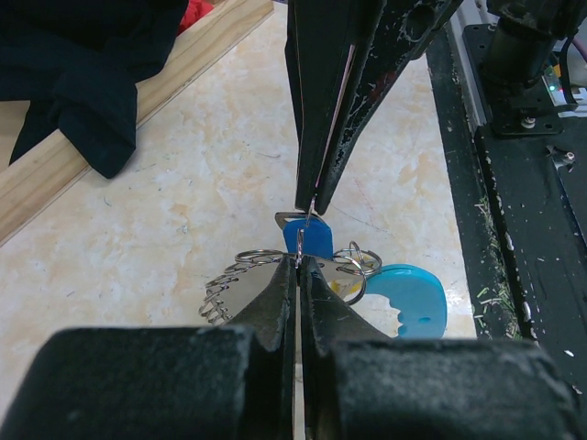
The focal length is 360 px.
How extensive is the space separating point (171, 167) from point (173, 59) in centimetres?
14.1

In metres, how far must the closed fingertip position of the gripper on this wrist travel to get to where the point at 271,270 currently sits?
0.017

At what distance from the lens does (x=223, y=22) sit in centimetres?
47.3

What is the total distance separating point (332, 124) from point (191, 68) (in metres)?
0.408

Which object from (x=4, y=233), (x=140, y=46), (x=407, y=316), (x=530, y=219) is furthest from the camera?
(x=140, y=46)

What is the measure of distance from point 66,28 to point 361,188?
36.5 centimetres

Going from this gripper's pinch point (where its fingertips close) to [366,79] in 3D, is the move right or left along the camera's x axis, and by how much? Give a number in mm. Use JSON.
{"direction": "right", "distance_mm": 21}

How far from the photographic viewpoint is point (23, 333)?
316 mm

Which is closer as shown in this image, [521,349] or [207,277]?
[521,349]

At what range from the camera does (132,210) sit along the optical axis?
14.79 inches

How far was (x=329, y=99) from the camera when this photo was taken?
0.387ft

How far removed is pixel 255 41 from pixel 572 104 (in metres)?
0.403

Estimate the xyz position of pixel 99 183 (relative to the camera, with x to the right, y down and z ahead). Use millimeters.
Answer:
(-222, -41, 398)

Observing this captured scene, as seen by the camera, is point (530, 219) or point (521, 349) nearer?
point (521, 349)

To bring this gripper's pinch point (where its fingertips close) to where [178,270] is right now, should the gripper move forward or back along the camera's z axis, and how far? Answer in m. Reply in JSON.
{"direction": "forward", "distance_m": 0.186}

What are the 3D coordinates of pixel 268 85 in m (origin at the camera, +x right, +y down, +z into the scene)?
(-0.038, -0.173, 0.460)

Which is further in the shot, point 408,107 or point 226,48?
point 226,48

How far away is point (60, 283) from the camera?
1.109 ft

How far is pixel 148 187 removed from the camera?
389mm

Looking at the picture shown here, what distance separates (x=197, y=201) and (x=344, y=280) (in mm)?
249

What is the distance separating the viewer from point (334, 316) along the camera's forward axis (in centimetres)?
8.6

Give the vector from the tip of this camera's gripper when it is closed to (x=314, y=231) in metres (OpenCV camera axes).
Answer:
(0.006, -0.014, 0.011)

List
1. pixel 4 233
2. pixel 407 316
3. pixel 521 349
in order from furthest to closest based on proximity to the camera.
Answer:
pixel 4 233 > pixel 407 316 > pixel 521 349

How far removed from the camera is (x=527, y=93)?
15.68 inches

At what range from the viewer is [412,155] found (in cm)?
38.2

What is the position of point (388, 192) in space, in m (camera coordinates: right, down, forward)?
(0.091, -0.029, 0.361)

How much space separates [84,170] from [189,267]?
0.185 m
